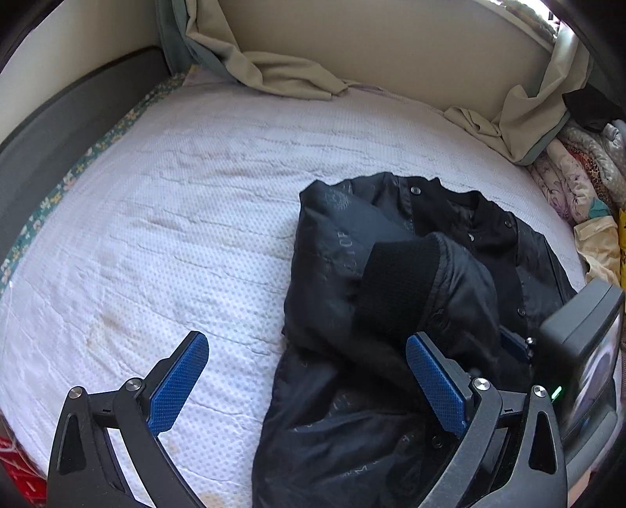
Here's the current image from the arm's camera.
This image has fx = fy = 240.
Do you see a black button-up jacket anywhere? Yes
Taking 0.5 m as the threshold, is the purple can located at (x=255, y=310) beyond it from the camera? No purple can in view, so I can't say.
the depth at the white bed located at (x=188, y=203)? About 0.330 m
